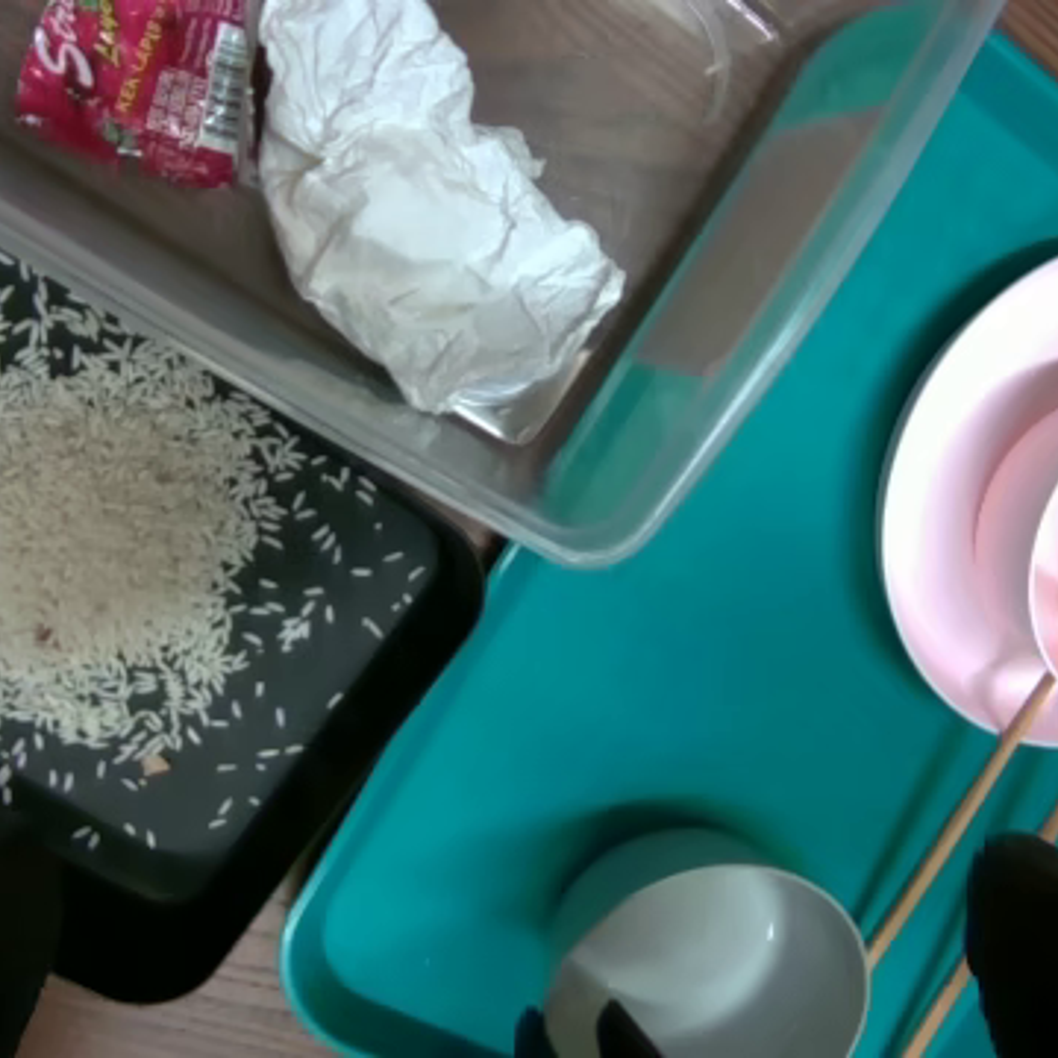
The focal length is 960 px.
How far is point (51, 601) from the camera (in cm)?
30.1
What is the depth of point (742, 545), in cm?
33.7
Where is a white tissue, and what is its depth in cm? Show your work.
Location: (445, 268)
Opposite edges: (291, 273), (488, 130)
Size in pixels = sqrt((488 - 291)^2 + (273 - 130)^2) = 243 px
Real size: about 6.6 cm
Distance from the camera = focal length * real size / size in pixels = 960 * 6.6 / 243 = 26.1 cm
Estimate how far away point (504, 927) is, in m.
0.359
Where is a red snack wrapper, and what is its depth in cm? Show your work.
Location: (133, 77)
Opposite edges: (19, 94), (245, 94)
Size in pixels = 245 - 19 = 226 px
Real size: about 5.9 cm
Distance from the camera = focal length * real size / size in pixels = 960 * 5.9 / 226 = 25.1 cm
